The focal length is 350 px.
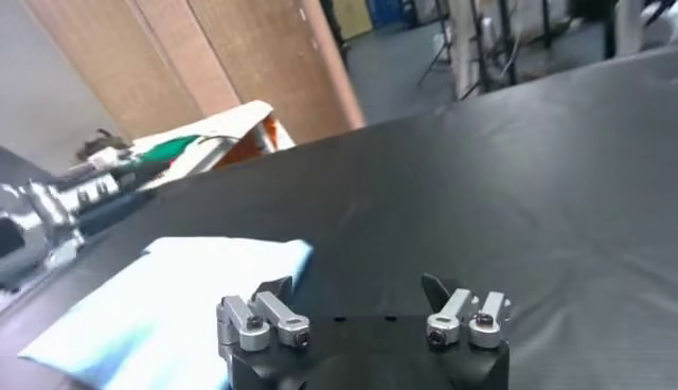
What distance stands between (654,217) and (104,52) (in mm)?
2497

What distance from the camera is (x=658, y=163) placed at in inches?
11.70

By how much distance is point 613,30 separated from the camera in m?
1.79

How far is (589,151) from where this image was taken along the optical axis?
0.34 m

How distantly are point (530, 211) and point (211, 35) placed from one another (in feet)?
6.01

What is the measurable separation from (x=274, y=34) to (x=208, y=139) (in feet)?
3.26

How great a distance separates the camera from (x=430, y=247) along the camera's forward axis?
0.32 m

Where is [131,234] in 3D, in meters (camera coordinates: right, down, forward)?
(-0.397, 0.064, 0.656)

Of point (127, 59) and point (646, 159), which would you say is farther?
point (127, 59)

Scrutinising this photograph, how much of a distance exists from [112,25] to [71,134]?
2.35 meters

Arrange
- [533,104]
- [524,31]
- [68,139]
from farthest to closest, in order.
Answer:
[68,139]
[524,31]
[533,104]

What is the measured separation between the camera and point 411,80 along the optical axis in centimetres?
348.6

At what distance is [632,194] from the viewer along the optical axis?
28.2cm

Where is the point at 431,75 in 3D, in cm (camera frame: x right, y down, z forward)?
(88.0, -121.4, 337.6)

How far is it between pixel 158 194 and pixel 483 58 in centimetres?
189.5

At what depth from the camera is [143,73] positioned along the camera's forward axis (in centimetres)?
207.2

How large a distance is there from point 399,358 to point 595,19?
381.2 cm

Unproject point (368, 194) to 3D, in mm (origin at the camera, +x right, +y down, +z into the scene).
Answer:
(34, -8, 442)

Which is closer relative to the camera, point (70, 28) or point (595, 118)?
point (595, 118)

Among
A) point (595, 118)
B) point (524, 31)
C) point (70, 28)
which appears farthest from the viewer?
point (524, 31)

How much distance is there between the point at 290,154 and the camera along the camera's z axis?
2.173 feet

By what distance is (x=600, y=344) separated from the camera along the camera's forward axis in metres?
0.20
